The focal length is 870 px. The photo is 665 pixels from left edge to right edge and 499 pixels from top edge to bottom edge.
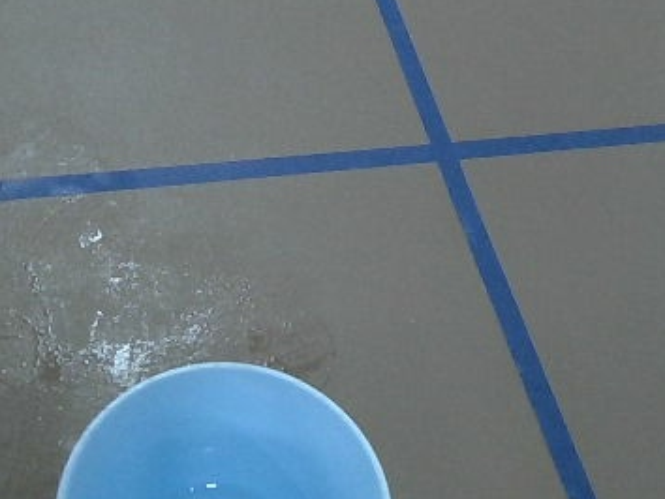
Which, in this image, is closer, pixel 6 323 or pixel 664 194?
pixel 6 323

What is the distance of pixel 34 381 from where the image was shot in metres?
0.29

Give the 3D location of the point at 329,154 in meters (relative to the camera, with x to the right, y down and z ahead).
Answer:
(-0.002, -0.041, 0.379)

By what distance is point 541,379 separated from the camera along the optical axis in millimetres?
329

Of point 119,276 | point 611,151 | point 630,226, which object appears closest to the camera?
point 119,276

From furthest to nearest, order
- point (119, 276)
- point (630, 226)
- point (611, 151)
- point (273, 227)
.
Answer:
point (611, 151) → point (630, 226) → point (273, 227) → point (119, 276)

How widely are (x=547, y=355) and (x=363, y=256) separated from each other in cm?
8.1

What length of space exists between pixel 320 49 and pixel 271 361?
0.17 metres

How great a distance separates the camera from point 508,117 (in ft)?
1.34

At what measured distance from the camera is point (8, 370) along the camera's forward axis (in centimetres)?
29.5

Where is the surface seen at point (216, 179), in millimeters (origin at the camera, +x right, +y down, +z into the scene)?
(-48, -29, 361)

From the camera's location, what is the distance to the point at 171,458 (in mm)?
240

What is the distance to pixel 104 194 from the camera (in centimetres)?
34.7

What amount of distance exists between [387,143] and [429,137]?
20 mm

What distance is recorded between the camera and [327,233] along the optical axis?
13.92 inches

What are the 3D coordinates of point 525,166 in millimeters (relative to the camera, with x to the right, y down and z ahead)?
(84, -36, 393)

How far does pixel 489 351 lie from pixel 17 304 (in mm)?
178

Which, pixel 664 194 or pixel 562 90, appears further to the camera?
pixel 562 90

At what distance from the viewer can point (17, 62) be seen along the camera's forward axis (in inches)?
15.02

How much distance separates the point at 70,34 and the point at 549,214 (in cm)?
22.8

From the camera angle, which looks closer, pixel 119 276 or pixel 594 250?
pixel 119 276

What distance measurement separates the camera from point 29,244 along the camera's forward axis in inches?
12.87

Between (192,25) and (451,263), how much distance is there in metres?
0.17
